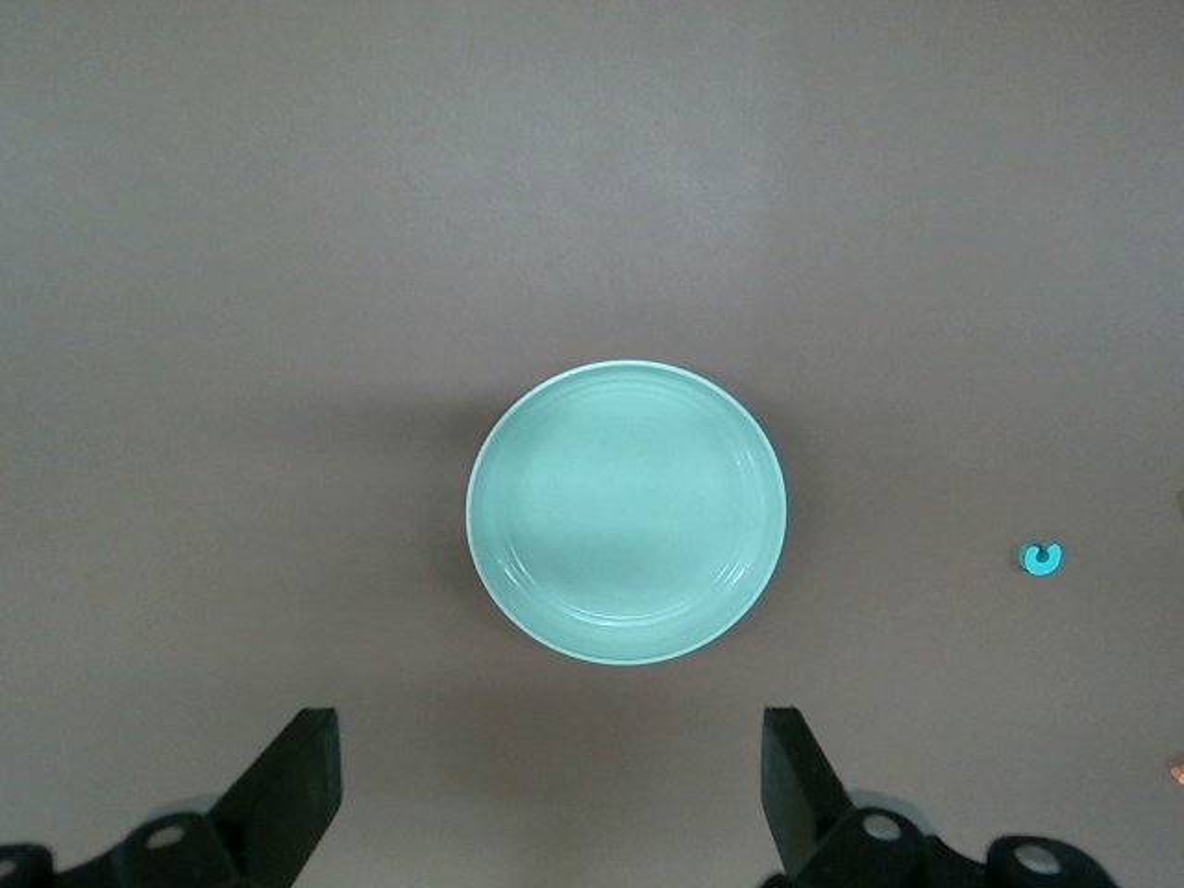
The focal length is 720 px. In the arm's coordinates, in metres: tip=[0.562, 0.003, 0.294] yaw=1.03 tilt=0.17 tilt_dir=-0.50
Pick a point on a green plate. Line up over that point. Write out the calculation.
Green plate: pixel (626, 517)
Going straight down, the gripper lands at: (577, 430)
Gap right in the image ≈ 0.029 m
Gap up in the image ≈ -0.058 m
Image right, in the arm's axes = (cos(yaw), sin(yaw)) = (cos(1.03), sin(1.03)) = (0.515, 0.857)
Image up, in the arm's axes = (-sin(yaw), cos(yaw)) = (-0.857, 0.515)
Move = gap right × image right + gap up × image up = 0.029 × (0.515, 0.857) + (-0.058) × (-0.857, 0.515) = (0.065, -0.005) m
Goal = tip + move = (0.562, 0.003) + (0.065, -0.005) = (0.627, -0.002) m
Length of the move = √(0.065² + (-0.005)²) = 0.065 m
Lined up before moving (within 0.02 m)? 0.065 ≥ 0.02, so no
